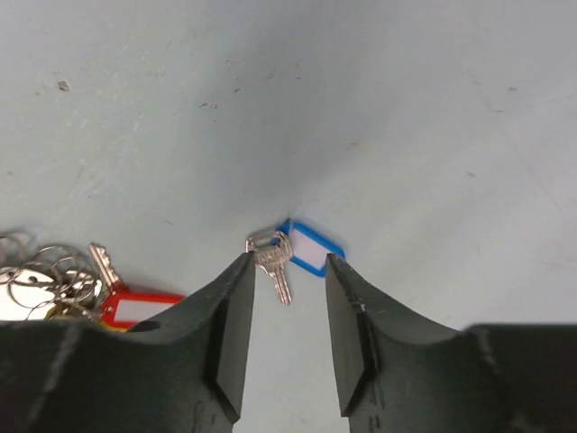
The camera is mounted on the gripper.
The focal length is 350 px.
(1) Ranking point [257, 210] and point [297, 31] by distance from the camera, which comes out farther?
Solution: point [257, 210]
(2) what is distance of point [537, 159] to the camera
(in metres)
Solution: Maybe 0.21 m.
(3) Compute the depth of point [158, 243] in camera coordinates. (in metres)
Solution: Approximately 0.18 m.
